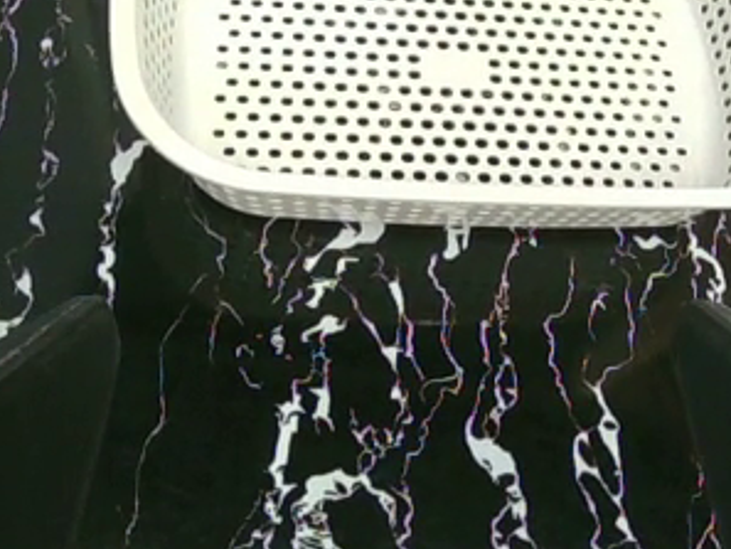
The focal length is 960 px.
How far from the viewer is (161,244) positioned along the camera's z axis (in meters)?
0.488

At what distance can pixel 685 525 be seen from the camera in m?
0.470

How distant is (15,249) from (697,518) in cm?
35.9

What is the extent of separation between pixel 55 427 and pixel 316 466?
34.4cm

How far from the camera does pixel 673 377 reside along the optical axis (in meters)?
0.496

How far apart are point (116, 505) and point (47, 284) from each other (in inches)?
4.41

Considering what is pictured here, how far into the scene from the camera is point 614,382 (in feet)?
1.612

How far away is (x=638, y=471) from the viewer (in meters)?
0.477

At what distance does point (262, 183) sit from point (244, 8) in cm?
16.8

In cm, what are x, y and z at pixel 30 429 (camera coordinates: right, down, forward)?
(-3.9, 1.8, 11.5)

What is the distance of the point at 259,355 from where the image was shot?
47.4cm

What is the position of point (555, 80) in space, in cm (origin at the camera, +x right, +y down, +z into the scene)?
(11.0, -11.3, 54.7)

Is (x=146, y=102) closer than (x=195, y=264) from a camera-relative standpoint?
Yes

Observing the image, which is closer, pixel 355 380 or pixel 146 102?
pixel 146 102

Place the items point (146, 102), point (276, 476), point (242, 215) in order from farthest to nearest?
point (242, 215), point (276, 476), point (146, 102)

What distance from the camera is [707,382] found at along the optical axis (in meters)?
0.135

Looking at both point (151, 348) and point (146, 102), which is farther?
point (151, 348)

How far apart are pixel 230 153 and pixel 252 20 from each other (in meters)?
0.082

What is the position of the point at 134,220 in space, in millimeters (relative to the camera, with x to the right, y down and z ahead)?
(-117, -28, 491)

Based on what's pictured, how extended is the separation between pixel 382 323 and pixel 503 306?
64 mm

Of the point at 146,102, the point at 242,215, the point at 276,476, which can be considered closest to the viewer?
the point at 146,102

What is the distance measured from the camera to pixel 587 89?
54.7 centimetres

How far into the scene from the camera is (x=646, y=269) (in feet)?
1.694
